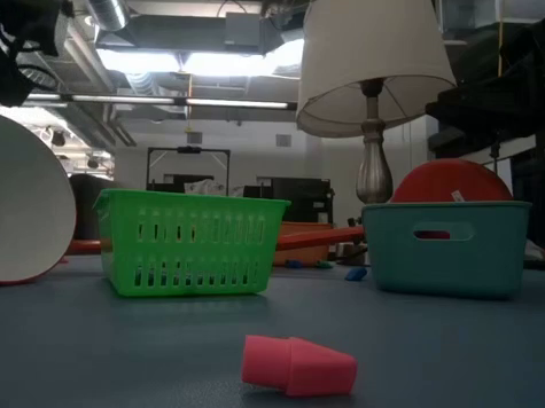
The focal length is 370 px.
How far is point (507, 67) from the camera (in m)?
0.42
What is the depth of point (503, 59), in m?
0.42
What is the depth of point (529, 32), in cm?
37.6
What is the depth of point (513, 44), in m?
0.40
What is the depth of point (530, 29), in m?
0.38
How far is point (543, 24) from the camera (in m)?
0.37
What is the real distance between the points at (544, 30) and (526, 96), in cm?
8.3
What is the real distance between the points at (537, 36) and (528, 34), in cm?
0.8
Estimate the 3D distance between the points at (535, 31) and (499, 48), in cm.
4.3
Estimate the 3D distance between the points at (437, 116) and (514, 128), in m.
0.08
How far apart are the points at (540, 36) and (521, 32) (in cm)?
1.9
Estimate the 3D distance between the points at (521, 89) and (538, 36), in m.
0.07
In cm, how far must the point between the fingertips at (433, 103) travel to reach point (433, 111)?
1.4
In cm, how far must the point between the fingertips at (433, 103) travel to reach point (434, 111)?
1.5
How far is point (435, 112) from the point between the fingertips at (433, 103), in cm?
1.6
